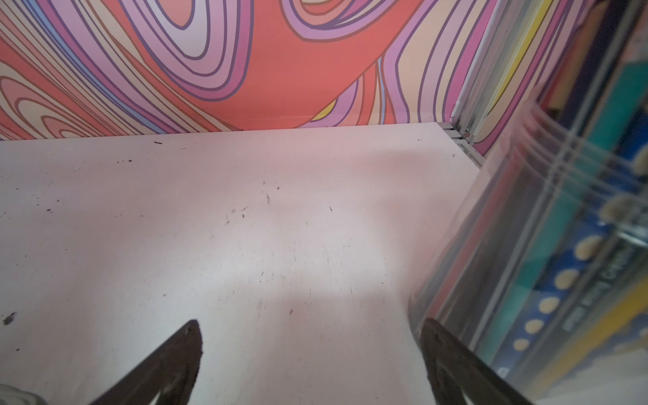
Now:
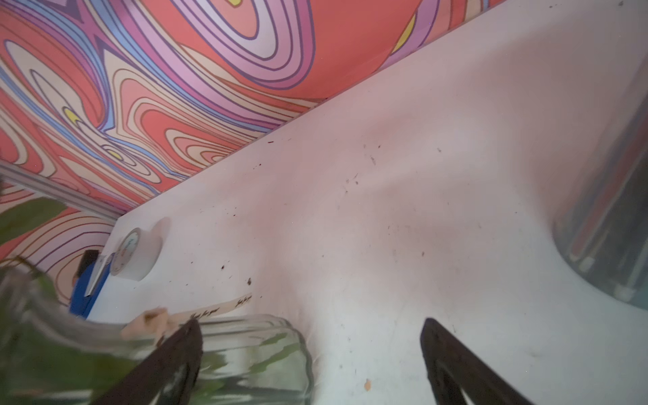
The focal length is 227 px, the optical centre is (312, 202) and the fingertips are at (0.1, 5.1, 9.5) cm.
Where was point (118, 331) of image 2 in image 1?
out of view
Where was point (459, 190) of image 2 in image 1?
[340, 250]
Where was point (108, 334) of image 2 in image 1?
out of view
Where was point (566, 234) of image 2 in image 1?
[419, 309]
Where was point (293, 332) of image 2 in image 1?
out of view
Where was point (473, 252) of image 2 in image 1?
[340, 318]
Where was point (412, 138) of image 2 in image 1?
[310, 191]
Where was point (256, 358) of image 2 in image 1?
out of view
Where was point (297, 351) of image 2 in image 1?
out of view
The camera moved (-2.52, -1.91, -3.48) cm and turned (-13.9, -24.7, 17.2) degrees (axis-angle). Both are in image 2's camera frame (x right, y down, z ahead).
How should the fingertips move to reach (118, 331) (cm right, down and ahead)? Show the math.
Same point in image 1: out of view, so can't triangulate
Depth by eye ≈ 12.5 cm
Right of the camera ≈ -10.7 cm
Down from the camera ≈ 6.7 cm
From the fingertips = (right, down, depth) − fingertips = (-10.7, 6.7, 12.5) − (0.1, 5.1, 9.5) = (-10.8, 1.6, 3.0) cm
Would closing now pinch that exact spot? no
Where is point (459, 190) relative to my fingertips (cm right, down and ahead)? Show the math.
Same point in image 1: (340, 250)
Lens distortion: small, but non-square pixels can throw off triangulation
Depth by eye ≈ 22.5 cm
Right of the camera = (x − centre x) × depth / focal length = (459 − 312) × 22.5 / 227 = 14.6 cm
Down from the camera = (y − centre y) × depth / focal length = (190 − 202) × 22.5 / 227 = -1.2 cm
From the fingertips = (right, down, depth) − fingertips = (14.6, -1.2, 22.5) − (0.1, 5.1, 9.5) = (14.5, -6.3, 13.0) cm
Would closing now pinch that exact spot? no
